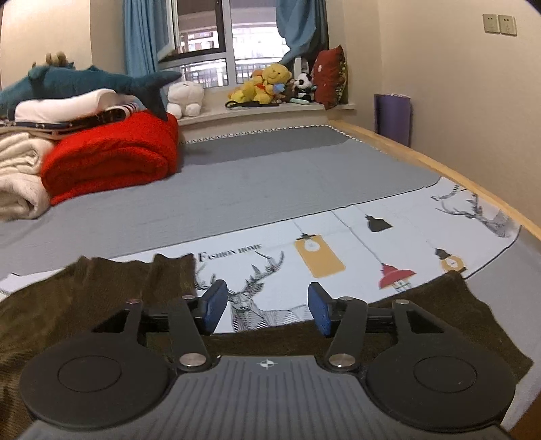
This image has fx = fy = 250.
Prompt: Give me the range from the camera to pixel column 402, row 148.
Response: 83.3cm

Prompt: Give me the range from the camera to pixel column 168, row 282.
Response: 39.4cm

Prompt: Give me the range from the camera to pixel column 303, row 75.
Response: 132.1cm

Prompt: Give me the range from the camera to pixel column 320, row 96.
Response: 131.4cm

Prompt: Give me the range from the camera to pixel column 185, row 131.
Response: 123.7cm

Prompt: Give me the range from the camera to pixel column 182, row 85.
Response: 116.9cm

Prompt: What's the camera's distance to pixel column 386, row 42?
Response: 105.3cm

